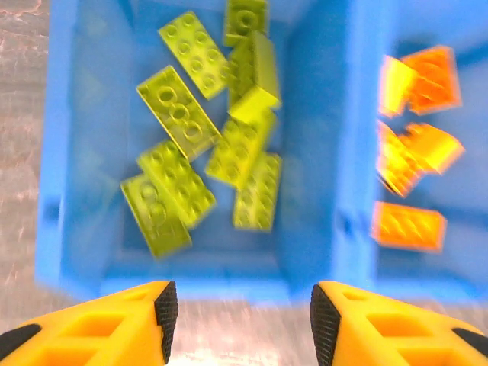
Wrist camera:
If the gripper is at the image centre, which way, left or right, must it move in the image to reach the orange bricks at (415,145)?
Right.

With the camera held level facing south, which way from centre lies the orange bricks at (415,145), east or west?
West.

